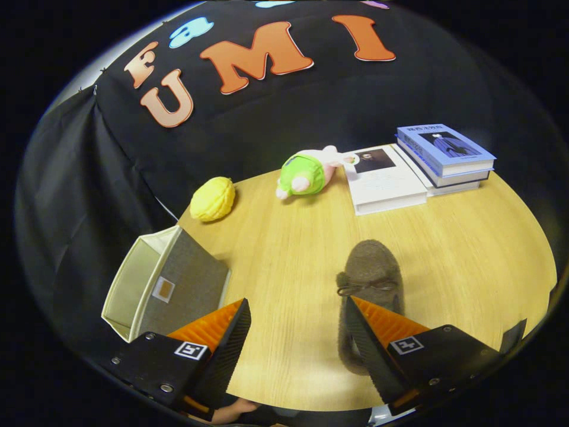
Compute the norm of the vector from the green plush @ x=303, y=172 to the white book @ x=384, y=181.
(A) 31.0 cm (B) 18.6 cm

B

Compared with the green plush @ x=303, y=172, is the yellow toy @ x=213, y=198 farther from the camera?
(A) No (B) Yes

B

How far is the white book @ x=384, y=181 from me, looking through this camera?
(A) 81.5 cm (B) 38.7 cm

B

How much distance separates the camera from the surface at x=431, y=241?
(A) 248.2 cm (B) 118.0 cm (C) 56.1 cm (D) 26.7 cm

D

